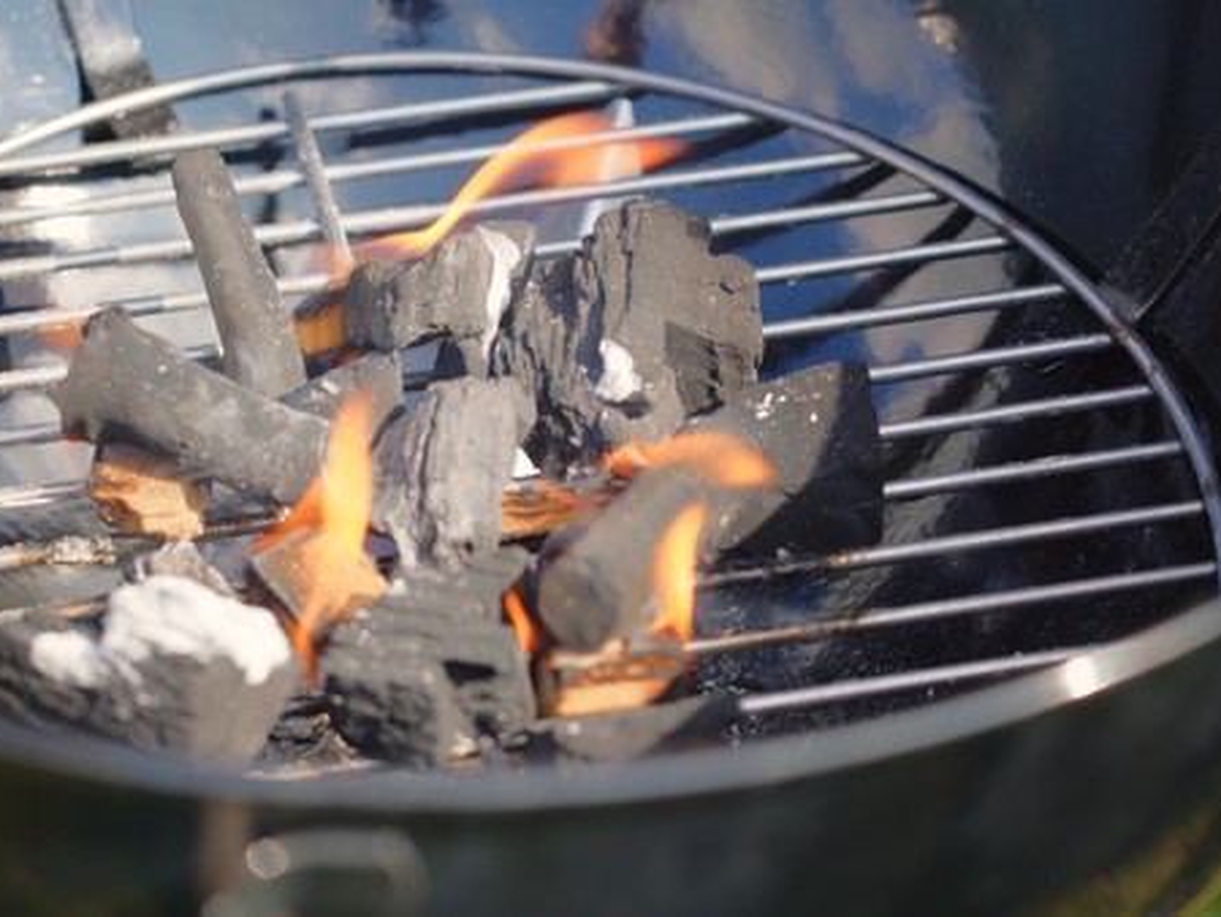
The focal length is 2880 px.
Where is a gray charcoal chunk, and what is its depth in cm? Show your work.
Pixel: (185, 413)
Opposite edges: (71, 362), (318, 470)
Size in the image = sqrt((318 - 71)^2 + (470 - 362)^2) = 270 px
Actual size: about 7.1 cm
Distance from the camera = focal length * actual size / size in the image = 2880 * 7.1 / 270 = 75.7 cm
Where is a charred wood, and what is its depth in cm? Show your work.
Pixel: (237, 278)
Opposite edges: (188, 150), (278, 394)
Size in the image = sqrt((278 - 188)^2 + (394 - 150)^2) = 260 px
Actual size: about 7.3 cm
Distance from the camera = focal length * actual size / size in the image = 2880 * 7.3 / 260 = 80.9 cm
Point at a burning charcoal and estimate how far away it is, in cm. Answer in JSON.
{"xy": [145, 671], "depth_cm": 68.8}
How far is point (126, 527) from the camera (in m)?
0.780
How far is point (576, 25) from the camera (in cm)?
98.4
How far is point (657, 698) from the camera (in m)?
0.725
